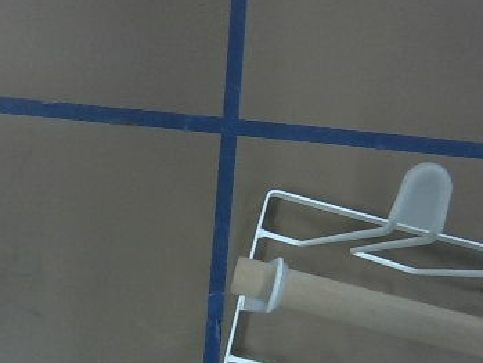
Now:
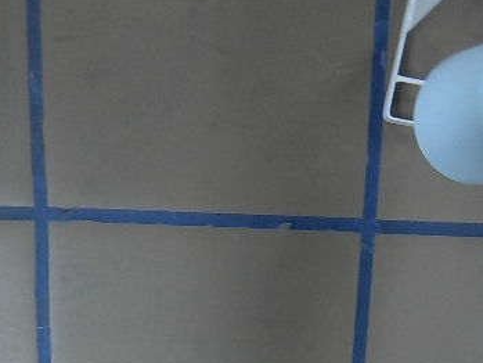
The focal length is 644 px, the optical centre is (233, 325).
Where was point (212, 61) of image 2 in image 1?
[24, 324]
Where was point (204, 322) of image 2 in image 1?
out of view
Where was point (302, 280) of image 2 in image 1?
out of view
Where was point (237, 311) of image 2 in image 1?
out of view
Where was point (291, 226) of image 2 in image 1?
out of view
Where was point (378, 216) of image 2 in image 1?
out of view
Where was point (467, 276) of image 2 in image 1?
out of view
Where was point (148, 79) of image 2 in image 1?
out of view
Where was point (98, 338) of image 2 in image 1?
out of view
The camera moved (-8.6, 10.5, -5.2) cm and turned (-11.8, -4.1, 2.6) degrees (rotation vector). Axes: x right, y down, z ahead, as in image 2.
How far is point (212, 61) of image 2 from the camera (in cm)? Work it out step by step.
Match in image 1: (24, 324)
Lens distortion: small
Corrected for the turn = (24, 324) rotated by (11.8, 4.1, -2.6) degrees = (67, 199)
Shift in x = 67 − 212 = -145 px
Pixels from centre = 67 − 233 = -166 px
Depth = (focal length × move right − pixels from centre × move ahead) / shift = (644 × (-8.6) − (-166) × (-5.2)) / (-145) = (-5538.4 − 863.2) / (-145) = -6401.6 / (-145) = 44.1 cm
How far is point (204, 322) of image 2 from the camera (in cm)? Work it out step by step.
Match in image 1: out of view, so can't triangulate
Depth ≈ 48.1 cm
